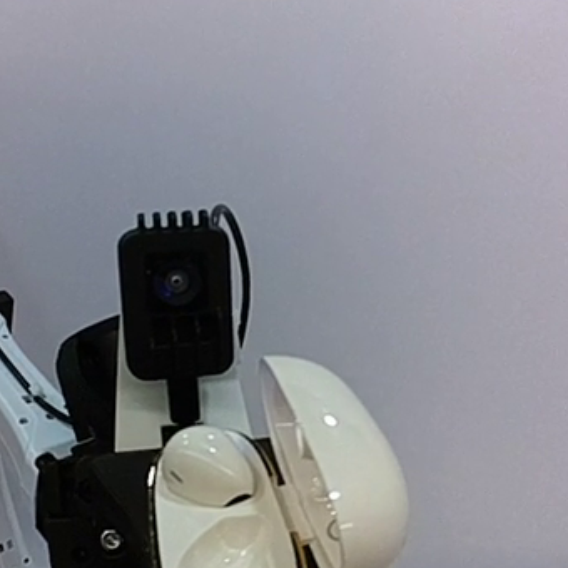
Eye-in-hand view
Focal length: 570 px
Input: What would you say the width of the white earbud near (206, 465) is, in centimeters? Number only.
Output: 1.5
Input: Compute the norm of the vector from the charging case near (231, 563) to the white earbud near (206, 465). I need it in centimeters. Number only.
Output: 1.8
